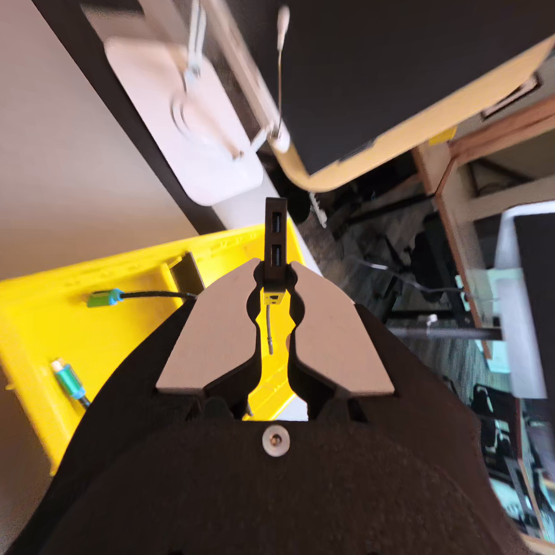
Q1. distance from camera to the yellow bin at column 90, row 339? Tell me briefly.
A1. The camera is 24.1 centimeters from the yellow bin at column 90, row 339.

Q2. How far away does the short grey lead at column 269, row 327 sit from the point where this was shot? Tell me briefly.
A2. Looks like 22.7 centimeters.

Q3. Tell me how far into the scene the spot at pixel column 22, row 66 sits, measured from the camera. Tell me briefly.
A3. Its depth is about 23.8 centimeters.

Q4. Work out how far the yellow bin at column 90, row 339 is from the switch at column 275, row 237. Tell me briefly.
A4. Straight line: 23.7 centimeters.

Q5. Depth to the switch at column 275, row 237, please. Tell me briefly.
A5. I'd estimate 13.4 centimeters.

